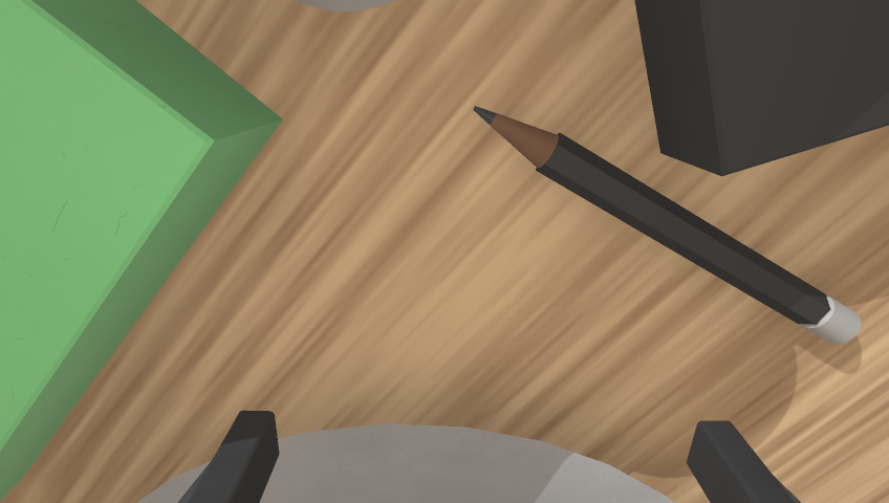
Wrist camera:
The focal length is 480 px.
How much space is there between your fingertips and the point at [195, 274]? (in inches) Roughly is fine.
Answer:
3 inches
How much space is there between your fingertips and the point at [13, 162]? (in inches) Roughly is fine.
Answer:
4 inches
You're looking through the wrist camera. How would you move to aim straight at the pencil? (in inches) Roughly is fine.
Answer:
2 inches to the right and 1 inch up
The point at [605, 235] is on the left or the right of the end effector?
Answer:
right
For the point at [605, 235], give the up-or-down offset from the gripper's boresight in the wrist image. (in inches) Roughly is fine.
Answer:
1 inch up
